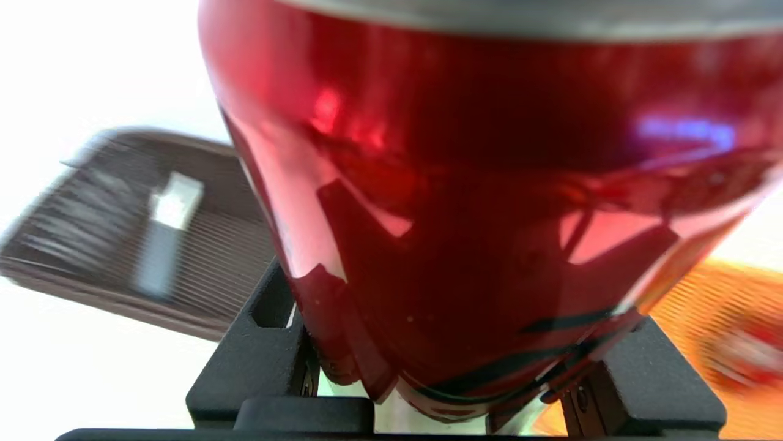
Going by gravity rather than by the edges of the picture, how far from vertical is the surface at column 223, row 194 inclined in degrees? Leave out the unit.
83

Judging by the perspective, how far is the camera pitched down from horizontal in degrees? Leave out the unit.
50

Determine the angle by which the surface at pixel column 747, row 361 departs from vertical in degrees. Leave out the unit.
57

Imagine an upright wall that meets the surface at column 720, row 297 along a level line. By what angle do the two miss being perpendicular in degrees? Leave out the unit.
48

